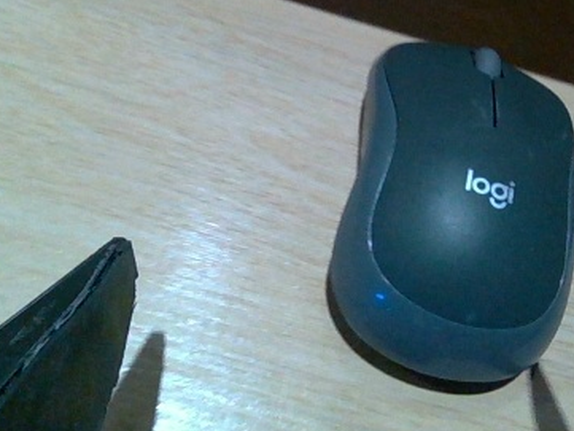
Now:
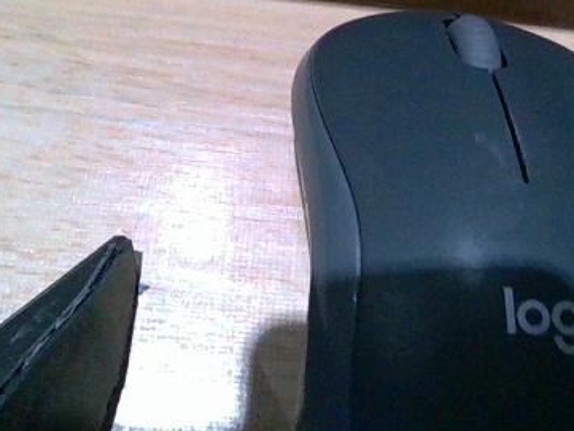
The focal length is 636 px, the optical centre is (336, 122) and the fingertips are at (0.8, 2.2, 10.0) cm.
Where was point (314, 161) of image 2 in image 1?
[374, 106]
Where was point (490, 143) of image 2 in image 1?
[480, 106]
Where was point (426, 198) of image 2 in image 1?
[438, 122]
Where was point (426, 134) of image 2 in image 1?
[445, 95]
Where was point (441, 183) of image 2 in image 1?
[448, 117]
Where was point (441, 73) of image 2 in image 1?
[461, 72]
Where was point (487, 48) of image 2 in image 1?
[493, 65]
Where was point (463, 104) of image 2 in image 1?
[469, 86]
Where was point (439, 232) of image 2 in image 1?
[440, 137]
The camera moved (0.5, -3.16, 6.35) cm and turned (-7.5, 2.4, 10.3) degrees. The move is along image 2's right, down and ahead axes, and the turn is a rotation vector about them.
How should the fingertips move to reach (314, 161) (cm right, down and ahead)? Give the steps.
In image 1: (374, 106)
Lens distortion: small
Corrected for the turn = (374, 106) rotated by (7.5, -2.4, -10.3) degrees = (337, 18)
Parallax in y = 18 - 161 = -143 px
Pixels from centre = 18 - 122 = -104 px
Depth = (focal length * move down - pixels from centre * move ahead) / parallax = (636 * (-3.16) - (-104) * 6.35) / (-143) = (-2009.76 - (-660.4)) / (-143) = -1349.36 / (-143) = 9.4 cm
Right of the camera = (x - centre x) * depth / focal length = (314 - 336) * 9.4 / 636 = -0.3 cm
Down from the camera = (y - centre y) * depth / focal length = (161 - 122) * 9.4 / 636 = 0.6 cm
From the fingertips = (right, down, depth) - fingertips = (-0.3, 0.6, 9.4) - (0.8, 2.2, 10.0) = (-1.1, -1.6, -0.6) cm
Would the fingertips close on that exact spot? maybe
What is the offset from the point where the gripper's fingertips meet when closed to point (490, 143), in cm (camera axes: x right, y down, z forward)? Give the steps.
In image 1: (480, 106)
Lens distortion: small
Corrected for the turn = (480, 106) rotated by (7.5, -2.4, -10.3) degrees = (442, -1)
Parallax in y = -1 - 143 = -144 px
Pixels from centre = -1 - 122 = -123 px
Depth = (focal length * move down - pixels from centre * move ahead) / parallax = (636 * (-3.16) - (-123) * 6.35) / (-144) = (-2009.76 - (-781.05)) / (-144) = -1228.71 / (-144) = 8.5 cm
Right of the camera = (x - centre x) * depth / focal length = (490 - 336) * 8.5 / 636 = 2.1 cm
Down from the camera = (y - centre y) * depth / focal length = (143 - 122) * 8.5 / 636 = 0.3 cm
From the fingertips = (right, down, depth) - fingertips = (2.1, 0.3, 8.5) - (0.8, 2.2, 10.0) = (1.3, -1.9, -1.5) cm
Would the fingertips close on that exact spot? no
